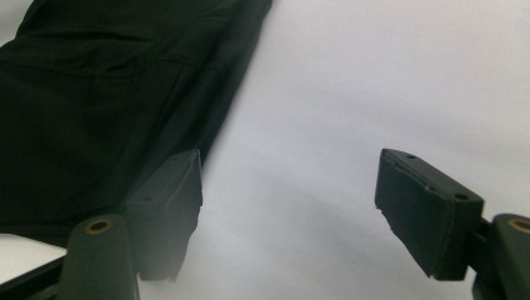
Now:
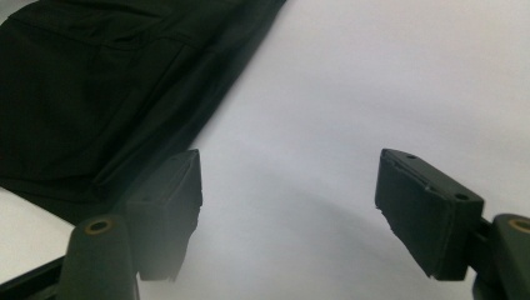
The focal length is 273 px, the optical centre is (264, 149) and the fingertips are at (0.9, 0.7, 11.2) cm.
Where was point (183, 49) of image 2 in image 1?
[183, 69]
